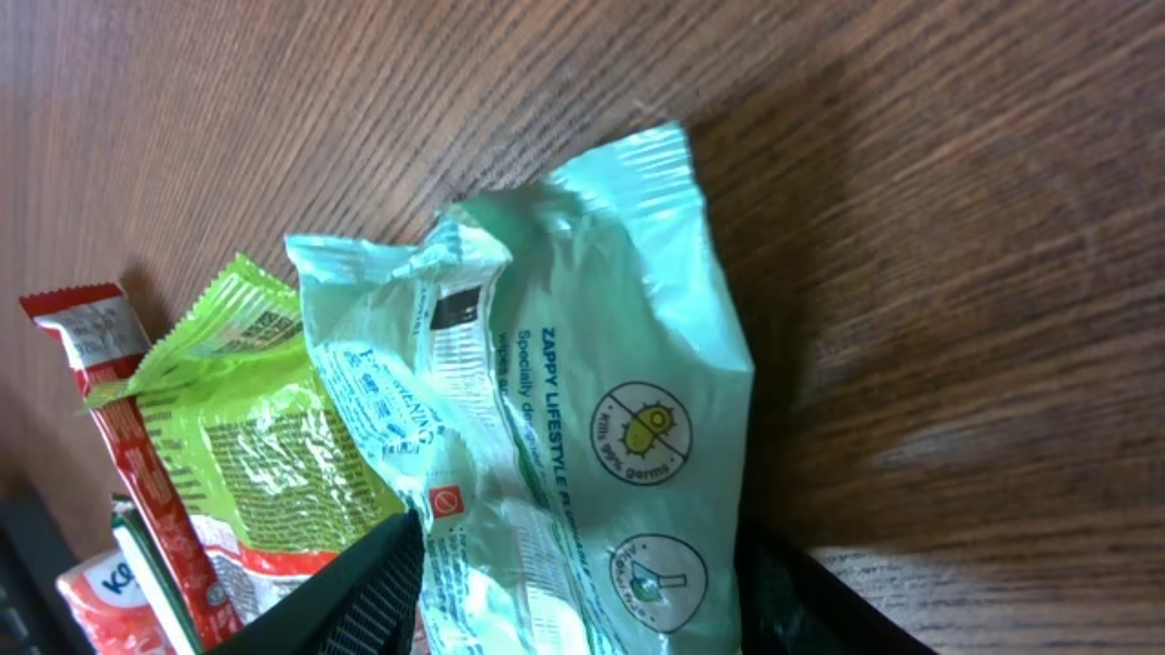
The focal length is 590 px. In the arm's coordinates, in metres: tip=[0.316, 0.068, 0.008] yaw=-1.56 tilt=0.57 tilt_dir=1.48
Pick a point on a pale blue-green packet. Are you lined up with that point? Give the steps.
Pale blue-green packet: at (528, 348)
Going straight down, the gripper lands at: (575, 542)
Offset right in the picture: about -0.004 m
Offset up in the picture: about 0.036 m
Picture right, in the arm's axes = (cos(yaw), sin(yaw)) = (cos(-1.56), sin(-1.56)) = (0.011, -1.000)
Picture up, in the arm's axes = (-sin(yaw), cos(yaw)) = (1.000, 0.011)
Move = offset right * picture right + offset up * picture up = -0.004 * (0.011, -1.000) + 0.036 * (1.000, 0.011) = (0.036, 0.004) m
New position = tip + move = (0.316, 0.068) + (0.036, 0.004) = (0.352, 0.072) m
Distance to move = sqrt(0.036^2 + 0.004^2) = 0.036 m
Lined up (within 0.02 m)? 0.036 >= 0.02, so no
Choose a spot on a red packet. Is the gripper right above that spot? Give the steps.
Red packet: at (82, 315)
Going straight down, the gripper lands at: (575, 542)
Offset right in the picture: about -0.216 m
Offset up in the picture: about -0.007 m (as if seen from straight overhead; perspective puts the point's pixel above the landing spot)
Picture right, in the arm's axes = (cos(yaw), sin(yaw)) = (cos(-1.56), sin(-1.56)) = (0.011, -1.000)
Picture up, in the arm's axes = (-sin(yaw), cos(yaw)) = (1.000, 0.011)
Move = offset right * picture right + offset up * picture up = -0.216 * (0.011, -1.000) + (-0.007) * (1.000, 0.011) = (-0.009, 0.216) m
New position = tip + move = (0.316, 0.068) + (-0.009, 0.216) = (0.307, 0.284) m
Distance to move = sqrt((-0.009)^2 + 0.216^2) = 0.216 m
Lined up (within 0.02 m)? 0.216 >= 0.02, so no
